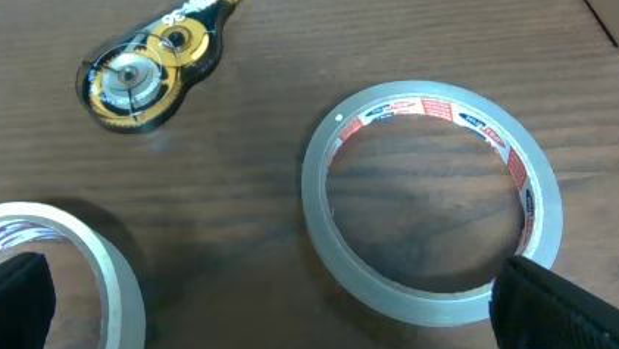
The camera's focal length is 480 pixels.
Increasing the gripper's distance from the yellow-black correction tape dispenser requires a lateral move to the right.
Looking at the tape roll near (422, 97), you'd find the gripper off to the left in this shot.
